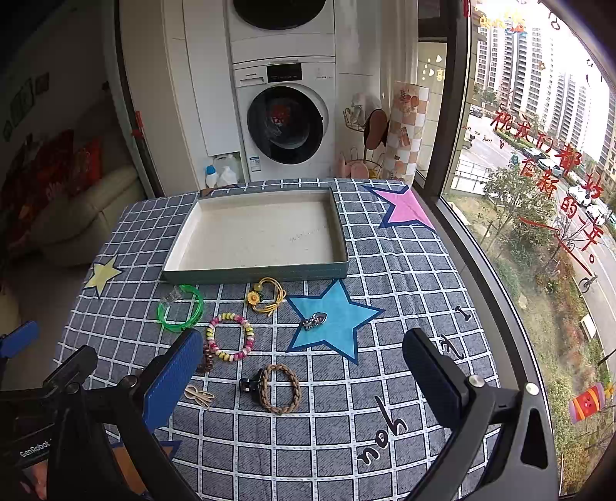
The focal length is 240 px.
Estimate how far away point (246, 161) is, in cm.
146.5
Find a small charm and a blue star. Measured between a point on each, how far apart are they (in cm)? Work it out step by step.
Small charm: at (319, 317), depth ≈ 30.5 cm
Blue star: at (347, 315), depth ≈ 30.8 cm
Gap across the image ≈ 3.8 cm
Depth gap = 30.8 − 30.5 = 0.3 cm
Total distance = √(gap across the image² + depth gap²) = √(3.8² + 0.3²) = 3.8 cm
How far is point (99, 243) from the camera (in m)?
0.929
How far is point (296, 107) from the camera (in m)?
1.067
